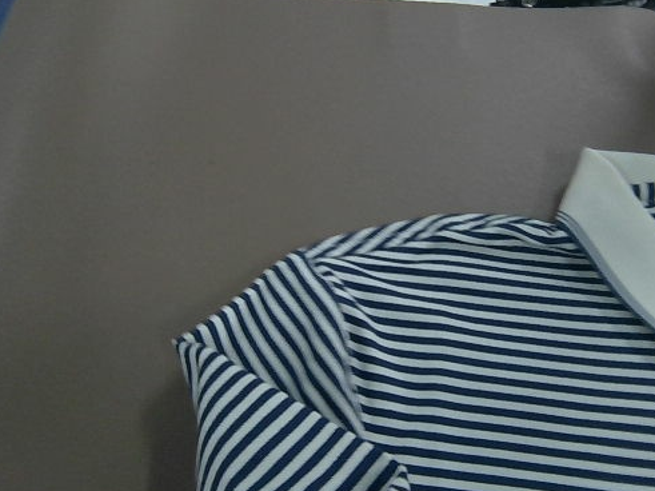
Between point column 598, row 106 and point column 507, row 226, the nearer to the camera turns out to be point column 507, row 226.
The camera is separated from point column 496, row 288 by 258 mm.
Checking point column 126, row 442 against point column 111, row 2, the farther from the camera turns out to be point column 111, row 2.
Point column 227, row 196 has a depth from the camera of 280 mm.
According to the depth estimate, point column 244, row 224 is 273 mm from the camera.
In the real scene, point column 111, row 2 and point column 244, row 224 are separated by 154 mm, point to point.
